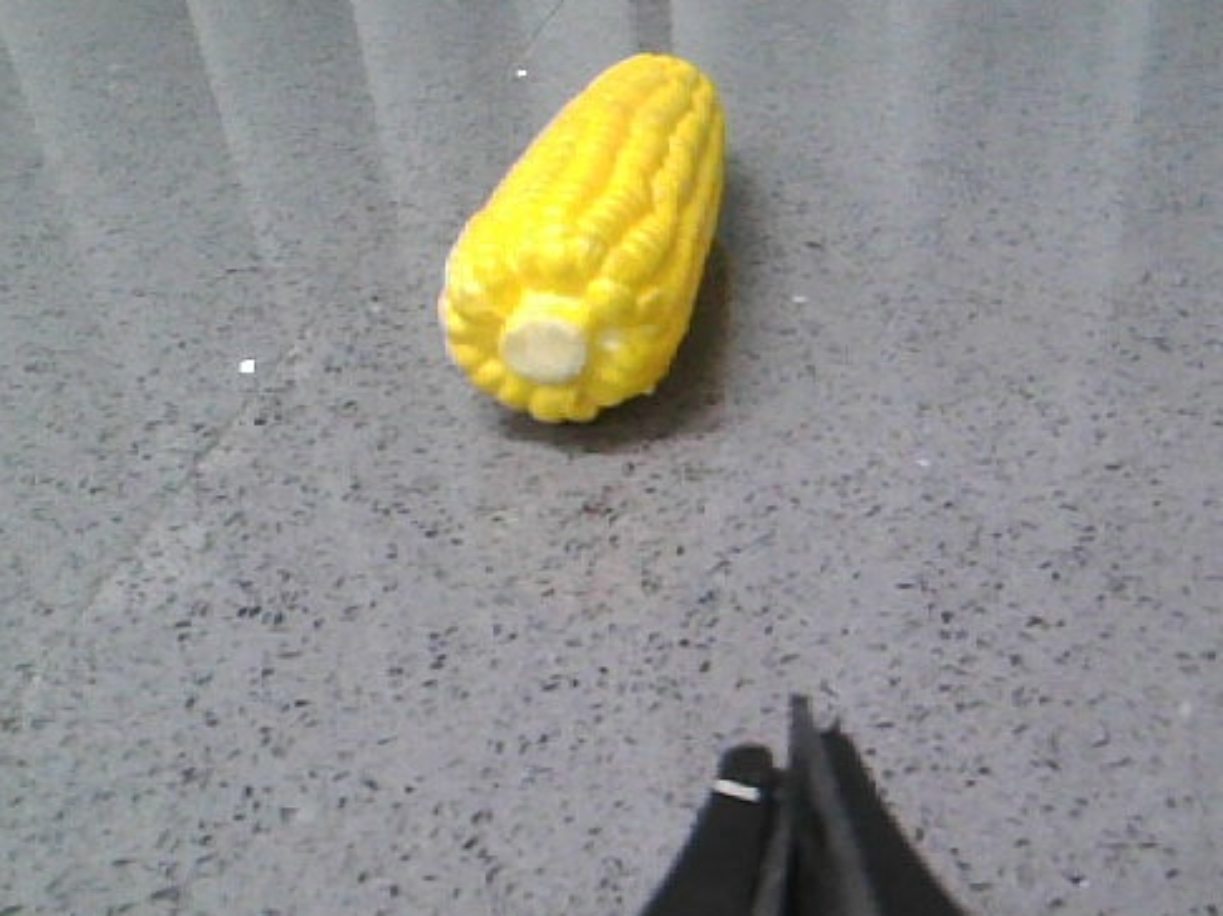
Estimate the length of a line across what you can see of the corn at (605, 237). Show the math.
Physical span ≈ 5.0 cm
Edge pixels: (498, 184), (701, 285)
Span in the image = √((701 - 498)² + (285 - 184)²) = 227 px
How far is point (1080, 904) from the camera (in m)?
0.166
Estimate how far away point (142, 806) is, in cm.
18.2
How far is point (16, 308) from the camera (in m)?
0.315
